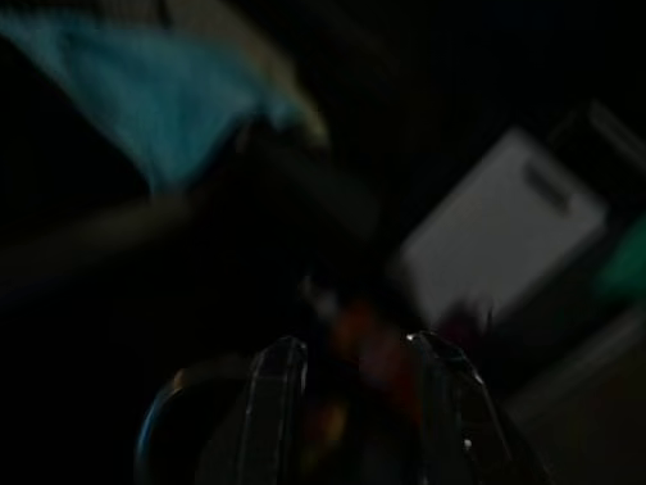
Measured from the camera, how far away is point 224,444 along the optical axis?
7.4 centimetres

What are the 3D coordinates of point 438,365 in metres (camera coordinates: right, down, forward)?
(0.020, 0.021, 0.090)

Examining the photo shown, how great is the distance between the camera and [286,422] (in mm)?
77

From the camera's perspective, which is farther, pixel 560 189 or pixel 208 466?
pixel 560 189

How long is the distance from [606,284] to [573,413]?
141 millimetres

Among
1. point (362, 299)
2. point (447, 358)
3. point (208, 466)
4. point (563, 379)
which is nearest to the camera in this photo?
point (208, 466)

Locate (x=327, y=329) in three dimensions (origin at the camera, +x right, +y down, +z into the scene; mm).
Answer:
(6, 119, 714)

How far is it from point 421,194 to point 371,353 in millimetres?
292

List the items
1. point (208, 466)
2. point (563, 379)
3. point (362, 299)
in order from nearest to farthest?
point (208, 466)
point (563, 379)
point (362, 299)

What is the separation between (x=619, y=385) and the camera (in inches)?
20.52

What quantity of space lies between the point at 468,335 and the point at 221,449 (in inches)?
27.29

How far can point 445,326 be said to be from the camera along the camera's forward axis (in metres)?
0.78

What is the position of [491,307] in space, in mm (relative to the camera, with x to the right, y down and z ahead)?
(255, 98, 786)

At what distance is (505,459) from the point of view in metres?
0.07

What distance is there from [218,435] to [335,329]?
64.1 centimetres

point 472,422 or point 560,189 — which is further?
point 560,189

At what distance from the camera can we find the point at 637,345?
0.51 metres

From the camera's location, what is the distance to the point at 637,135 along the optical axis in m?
0.73

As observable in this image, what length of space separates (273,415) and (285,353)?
1.9 centimetres

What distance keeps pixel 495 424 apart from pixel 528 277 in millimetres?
740

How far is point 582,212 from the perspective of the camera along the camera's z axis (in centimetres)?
72.7

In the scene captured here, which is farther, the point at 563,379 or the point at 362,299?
the point at 362,299

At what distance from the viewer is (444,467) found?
0.250ft
